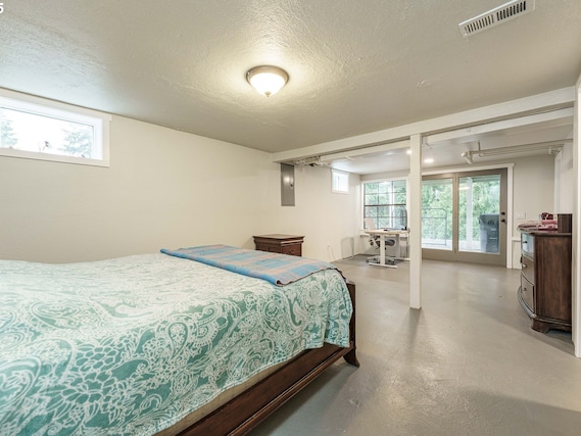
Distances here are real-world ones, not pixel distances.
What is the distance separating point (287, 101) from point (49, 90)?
7.12 feet

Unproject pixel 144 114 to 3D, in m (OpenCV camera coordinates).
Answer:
(-1.66, -1.17, 2.82)

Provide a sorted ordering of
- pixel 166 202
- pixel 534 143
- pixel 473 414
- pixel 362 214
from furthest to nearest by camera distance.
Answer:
pixel 362 214 → pixel 534 143 → pixel 166 202 → pixel 473 414

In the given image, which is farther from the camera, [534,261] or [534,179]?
[534,179]

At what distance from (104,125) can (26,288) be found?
2.32 meters

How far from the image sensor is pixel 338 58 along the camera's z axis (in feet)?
6.13

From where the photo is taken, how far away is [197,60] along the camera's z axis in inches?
73.1

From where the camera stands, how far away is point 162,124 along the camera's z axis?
3.11 m

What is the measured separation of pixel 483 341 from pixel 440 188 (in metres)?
4.65

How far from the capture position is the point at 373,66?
197 cm

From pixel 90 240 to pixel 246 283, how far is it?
2.19m

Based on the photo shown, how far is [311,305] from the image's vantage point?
1612 mm

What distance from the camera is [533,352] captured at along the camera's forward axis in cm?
218

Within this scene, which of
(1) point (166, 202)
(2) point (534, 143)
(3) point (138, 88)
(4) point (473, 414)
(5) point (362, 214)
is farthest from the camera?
(5) point (362, 214)

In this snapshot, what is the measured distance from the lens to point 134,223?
295cm

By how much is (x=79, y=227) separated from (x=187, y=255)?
4.20ft

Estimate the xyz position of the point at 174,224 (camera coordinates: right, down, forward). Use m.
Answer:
(-1.54, 0.08, 3.31)

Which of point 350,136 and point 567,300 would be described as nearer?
point 567,300

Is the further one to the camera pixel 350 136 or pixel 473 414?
pixel 350 136

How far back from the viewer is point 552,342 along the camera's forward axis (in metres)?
2.35

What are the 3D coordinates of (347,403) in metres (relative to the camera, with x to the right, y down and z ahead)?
(0.36, 1.17, 1.60)

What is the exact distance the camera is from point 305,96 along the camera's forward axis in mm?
2452

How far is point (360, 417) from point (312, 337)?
1.66 feet
